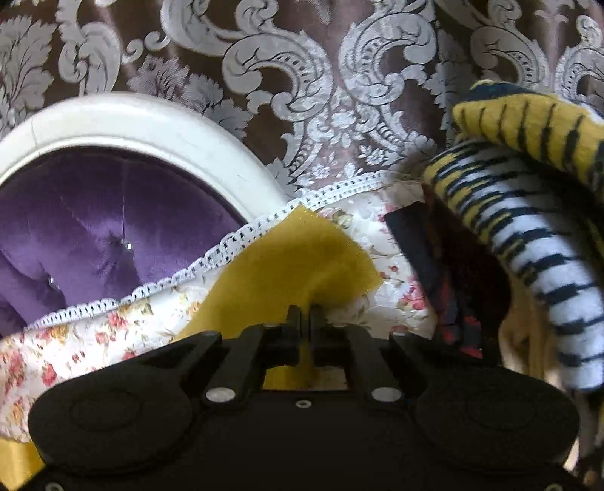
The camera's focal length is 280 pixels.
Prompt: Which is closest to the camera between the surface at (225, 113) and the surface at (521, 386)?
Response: the surface at (521, 386)

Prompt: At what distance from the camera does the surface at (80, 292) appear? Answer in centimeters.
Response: 18.1 cm

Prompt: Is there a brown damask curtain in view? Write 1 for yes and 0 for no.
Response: 1

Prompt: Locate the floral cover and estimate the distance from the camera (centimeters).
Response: (94, 335), 16.2 cm

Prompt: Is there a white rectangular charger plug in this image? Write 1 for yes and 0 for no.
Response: 0

